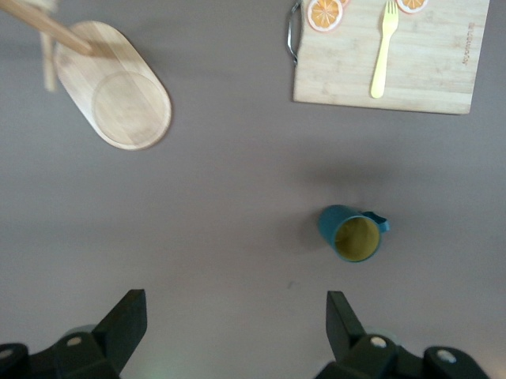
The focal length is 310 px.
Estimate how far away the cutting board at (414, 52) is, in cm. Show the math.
Physical span ≈ 32.9 cm
Endpoints: (298, 44), (478, 57)
Span in the image = √((478 − 298)² + (57 − 44)²) = 180 px
Depth = focal length × physical span / span in the image = 310 × 32.9 / 180 = 56.7 cm
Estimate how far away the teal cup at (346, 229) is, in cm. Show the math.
Physical span ≈ 11.7 cm
Endpoints: (319, 216), (378, 246)
Span in the image = √((378 − 319)² + (246 − 216)²) = 66 px
Depth = focal length × physical span / span in the image = 310 × 11.7 / 66 = 55.0 cm
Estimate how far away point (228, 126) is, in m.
0.545
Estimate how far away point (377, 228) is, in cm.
49.9
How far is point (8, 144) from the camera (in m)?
0.519
